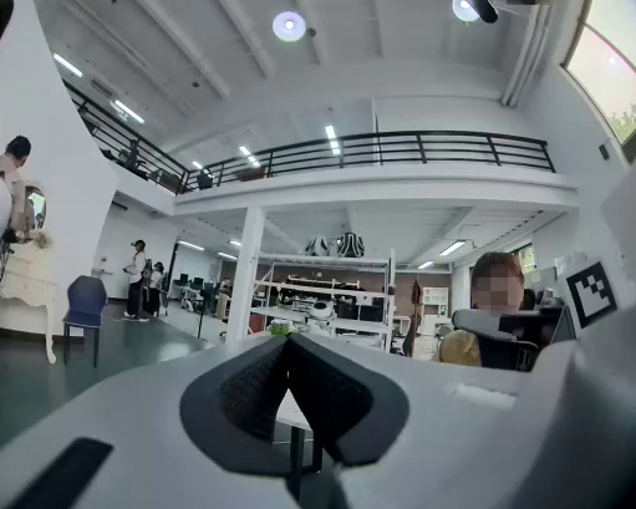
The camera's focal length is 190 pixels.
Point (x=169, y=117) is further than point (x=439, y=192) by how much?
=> approximately 2.07 m
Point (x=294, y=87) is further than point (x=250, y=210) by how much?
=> approximately 0.81 m
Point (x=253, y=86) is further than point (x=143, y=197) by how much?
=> approximately 1.14 m
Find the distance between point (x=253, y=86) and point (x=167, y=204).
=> approximately 4.12 m
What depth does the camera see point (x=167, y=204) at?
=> approximately 3.36 m
